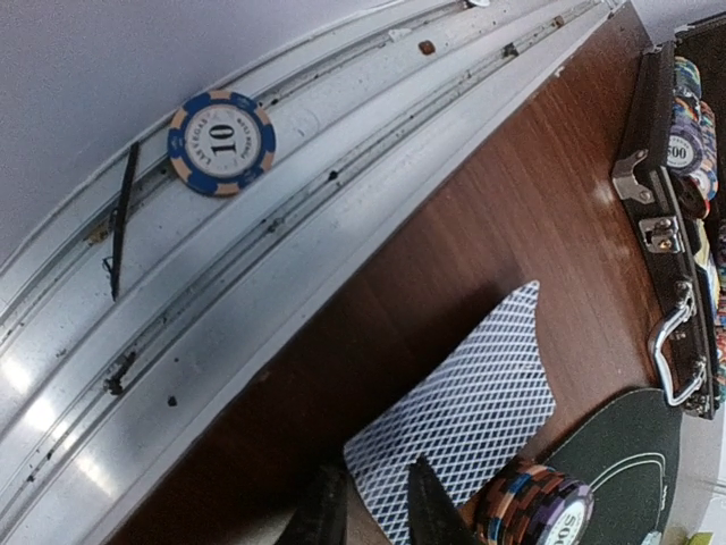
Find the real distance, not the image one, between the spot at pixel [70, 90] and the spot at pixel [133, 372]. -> 9.0 cm
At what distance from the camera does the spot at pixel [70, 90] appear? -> 8.3 cm
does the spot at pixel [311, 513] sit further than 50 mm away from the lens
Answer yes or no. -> yes
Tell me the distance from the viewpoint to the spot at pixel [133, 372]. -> 8.4 cm
